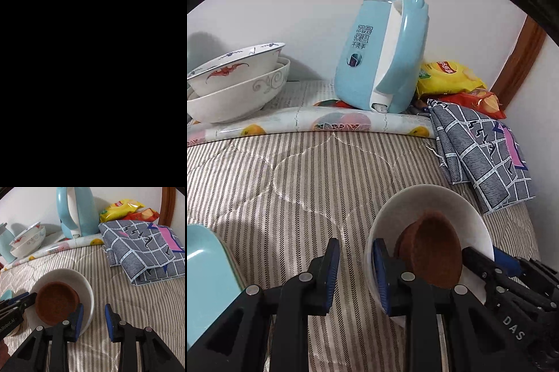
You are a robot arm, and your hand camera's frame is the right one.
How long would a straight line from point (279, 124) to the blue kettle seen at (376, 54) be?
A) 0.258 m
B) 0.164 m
B)
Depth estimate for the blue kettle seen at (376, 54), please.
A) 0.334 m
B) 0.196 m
B)
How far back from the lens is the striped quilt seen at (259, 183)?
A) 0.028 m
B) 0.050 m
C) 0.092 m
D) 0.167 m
D)
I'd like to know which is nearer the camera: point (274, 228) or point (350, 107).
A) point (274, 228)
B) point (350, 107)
A)
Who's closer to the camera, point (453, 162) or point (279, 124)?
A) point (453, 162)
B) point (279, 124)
B)
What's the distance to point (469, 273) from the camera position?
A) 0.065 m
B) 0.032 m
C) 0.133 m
C)
